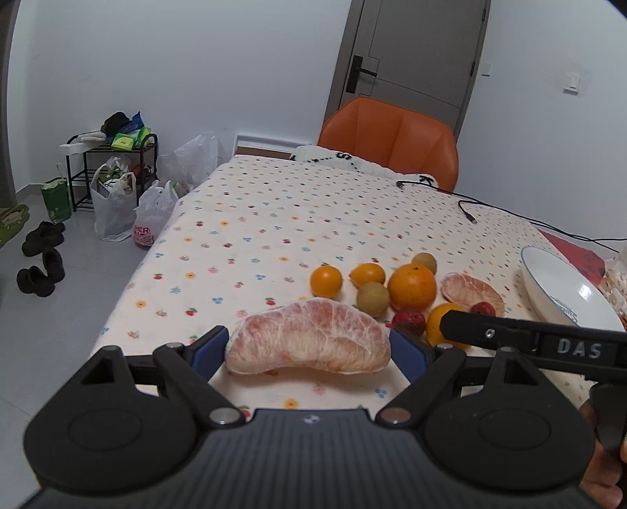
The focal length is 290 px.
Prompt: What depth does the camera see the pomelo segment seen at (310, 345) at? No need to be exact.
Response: It's 5 inches away.

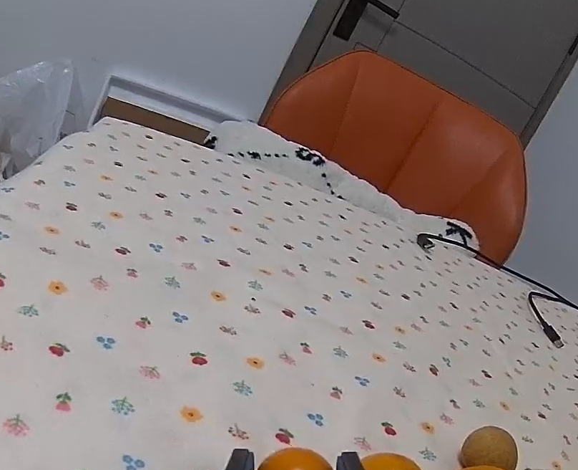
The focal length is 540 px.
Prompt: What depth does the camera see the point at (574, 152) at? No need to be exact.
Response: It's 60 inches away.

